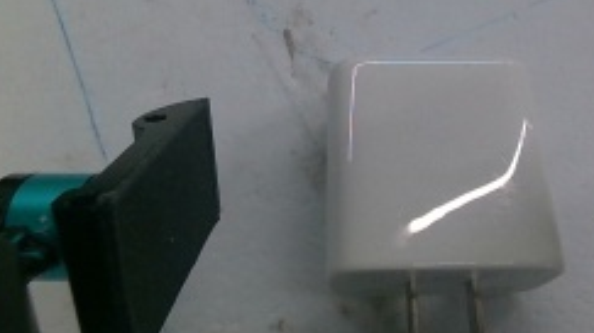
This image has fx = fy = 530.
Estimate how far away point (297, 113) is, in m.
0.145
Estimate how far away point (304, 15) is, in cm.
16.1
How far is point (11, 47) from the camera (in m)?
0.150
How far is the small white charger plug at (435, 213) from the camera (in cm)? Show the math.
Actual size: about 4.6 cm
Edges: (326, 213), (553, 213)
Size in the image = 553 - 326 = 227 px
Depth = focal length * actual size / size in the image = 530 * 4.6 / 227 = 10.7 cm
